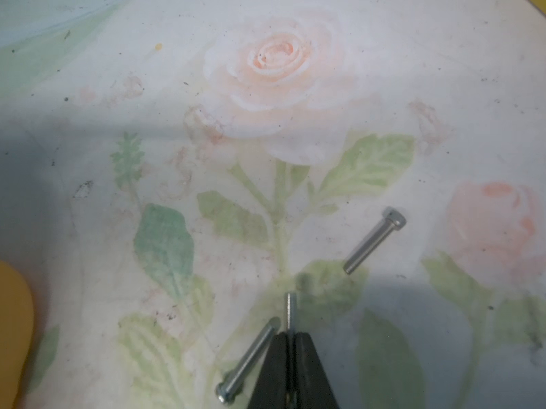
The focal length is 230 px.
Along the tool axis, the screw located at (392, 223) sits beyond the tool tip by 3.4 cm.
To aim directly at the screw located at (392, 223), the end effector must shift, in its own camera frame, up.
Relative to the gripper, the screw located at (392, 223) is on the right.
